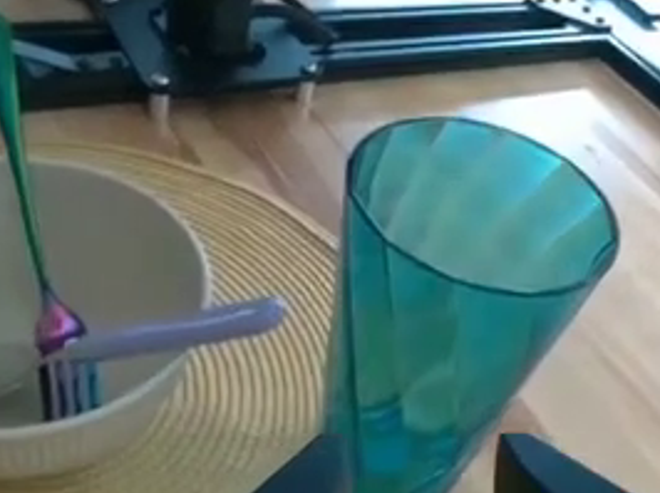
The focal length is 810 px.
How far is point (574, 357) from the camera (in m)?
0.449
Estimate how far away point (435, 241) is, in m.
0.306
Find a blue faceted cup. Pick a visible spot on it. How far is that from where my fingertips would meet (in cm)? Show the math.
Where the fingertips would meet: pixel (435, 463), depth: about 10.9 cm
Blue faceted cup: pixel (477, 221), depth: about 30.1 cm
Ahead = object depth - fingertip depth = 30.1 - 10.9 = 19.2 cm
Right of the fingertips: about 3.4 cm
Down from the fingertips: about -5.8 cm
Straight-line distance = sqrt(ahead^2 + right^2 + down^2) = sqrt(19.2^2 + 3.4^2 + (-5.8)^2) = 20.3 cm
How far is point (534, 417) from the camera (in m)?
0.414
